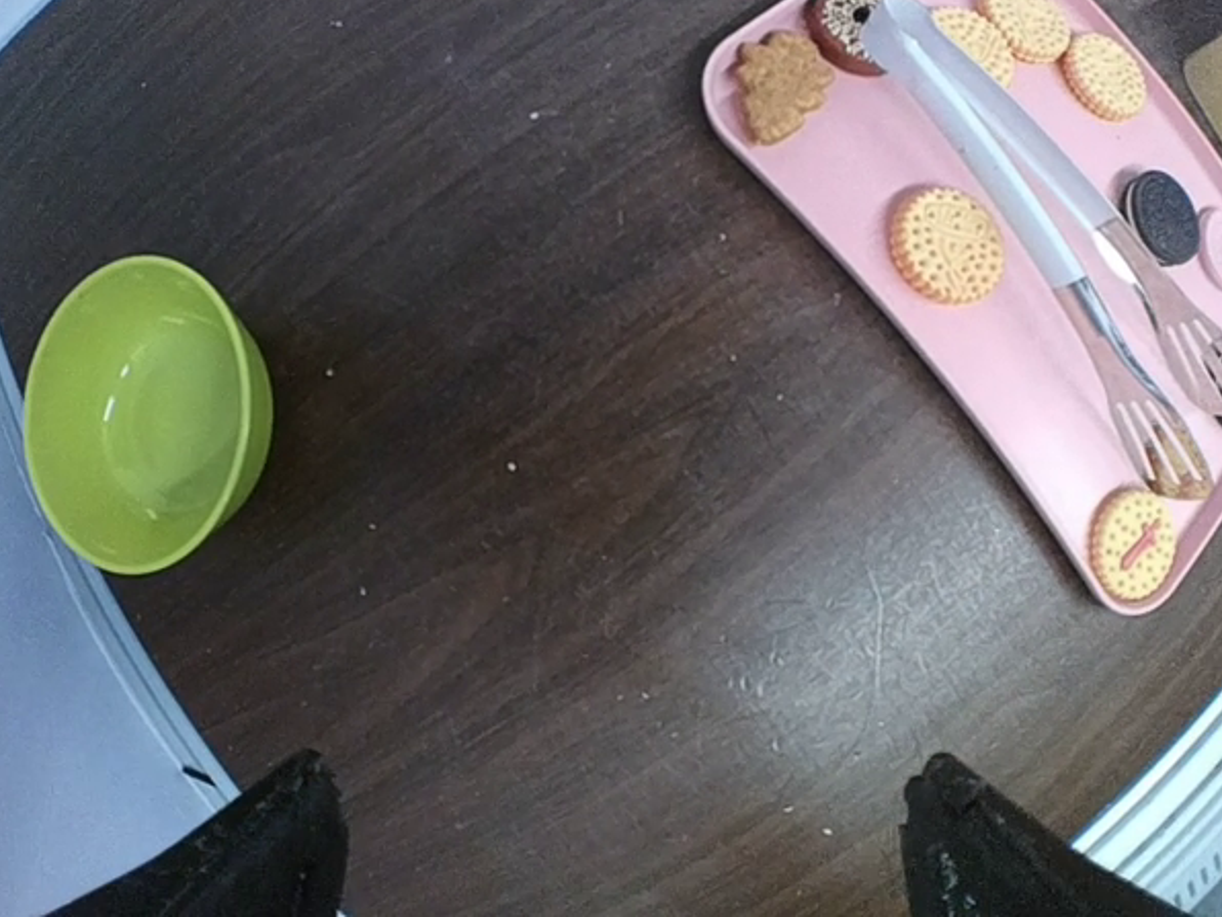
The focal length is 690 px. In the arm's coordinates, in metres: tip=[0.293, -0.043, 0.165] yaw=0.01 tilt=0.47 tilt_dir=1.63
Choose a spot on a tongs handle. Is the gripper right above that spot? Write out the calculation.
Tongs handle: at (907, 44)
Going straight down, the gripper lands at: (633, 610)
Error right in the image ≈ 0.103 m
Error up in the image ≈ 0.210 m
Image right, in the arm's axes = (cos(yaw), sin(yaw)) = (cos(0.01), sin(0.01)) = (1.000, 0.010)
Image up, in the arm's axes = (-sin(yaw), cos(yaw)) = (-0.010, 1.000)
Move = error right * image right + error up * image up = 0.103 * (1.000, 0.010) + 0.210 * (-0.010, 1.000) = (0.101, 0.211) m
Goal = tip + move = (0.293, -0.043) + (0.101, 0.211) = (0.394, 0.168) m
Length of the move = sqrt(0.101^2 + 0.211^2) = 0.234 m
Lined up (within 0.02 m)? 0.234 >= 0.02, so no
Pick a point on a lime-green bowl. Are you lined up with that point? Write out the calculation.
Lime-green bowl: at (150, 384)
Going straight down, the gripper lands at: (633, 610)
Error right in the image ≈ -0.198 m
Error up in the image ≈ 0.084 m
Image right, in the arm's axes = (cos(yaw), sin(yaw)) = (cos(0.01), sin(0.01)) = (1.000, 0.010)
Image up, in the arm's axes = (-sin(yaw), cos(yaw)) = (-0.010, 1.000)
Move = error right * image right + error up * image up = -0.198 * (1.000, 0.010) + 0.084 * (-0.010, 1.000) = (-0.199, 0.082) m
Goal = tip + move = (0.293, -0.043) + (-0.199, 0.082) = (0.094, 0.039) m
Length of the move = sqrt((-0.199)^2 + 0.082^2) = 0.215 m
Lined up (within 0.02 m)? 0.215 >= 0.02, so no
